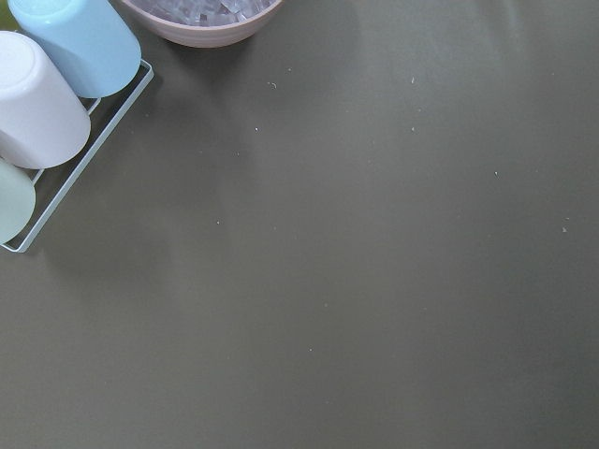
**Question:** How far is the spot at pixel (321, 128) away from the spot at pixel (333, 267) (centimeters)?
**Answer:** 15.5

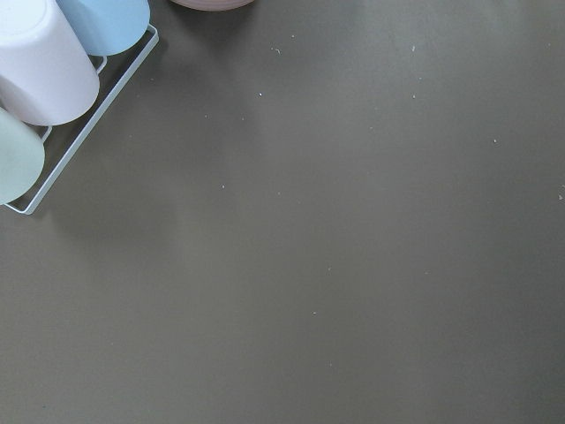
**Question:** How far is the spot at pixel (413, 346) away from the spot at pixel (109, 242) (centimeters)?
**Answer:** 33.7

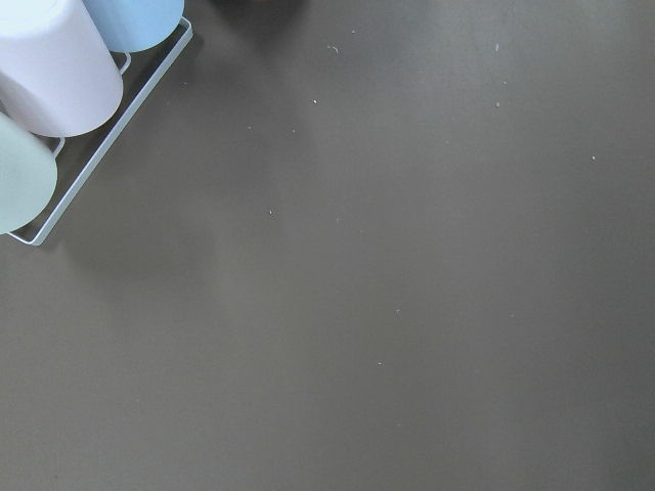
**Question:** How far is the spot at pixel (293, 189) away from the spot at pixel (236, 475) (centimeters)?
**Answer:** 24.4

